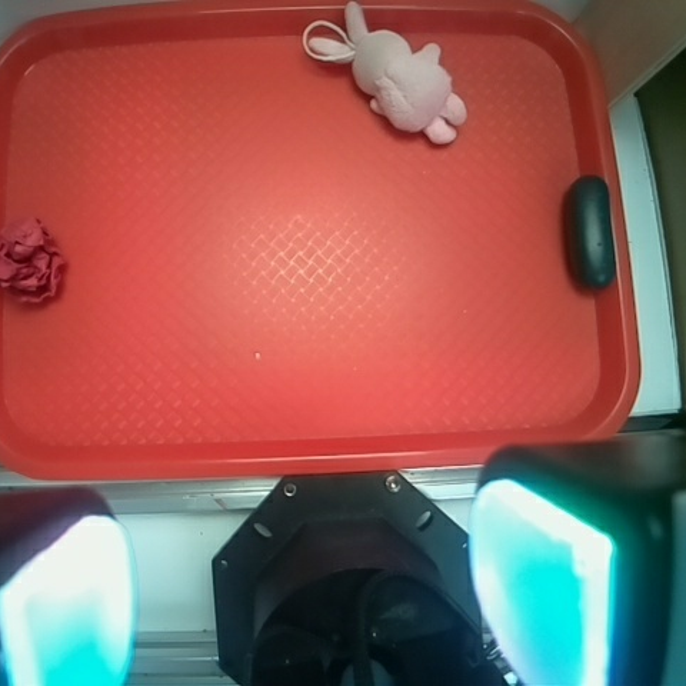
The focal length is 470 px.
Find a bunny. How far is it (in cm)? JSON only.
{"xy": [406, 86], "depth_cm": 26.3}
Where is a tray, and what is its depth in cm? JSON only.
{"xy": [300, 430], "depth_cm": 28.3}
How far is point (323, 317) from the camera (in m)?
0.288
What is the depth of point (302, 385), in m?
0.285
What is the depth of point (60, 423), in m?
0.282
